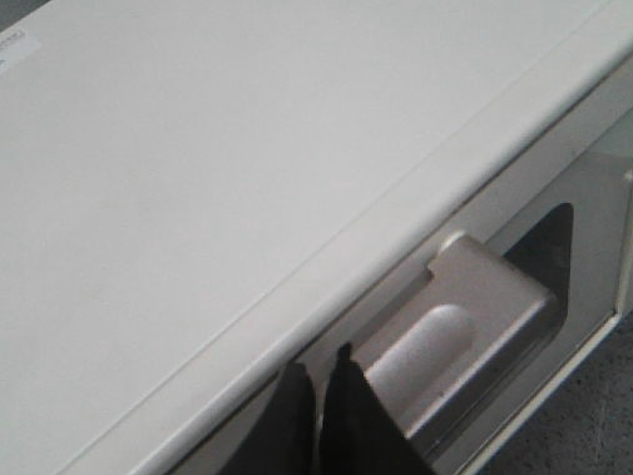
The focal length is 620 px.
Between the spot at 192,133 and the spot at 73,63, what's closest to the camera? The spot at 192,133
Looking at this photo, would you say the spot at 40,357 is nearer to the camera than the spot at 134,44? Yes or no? Yes
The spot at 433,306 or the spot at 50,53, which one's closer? The spot at 433,306
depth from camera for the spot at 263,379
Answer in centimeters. 12.6 centimetres
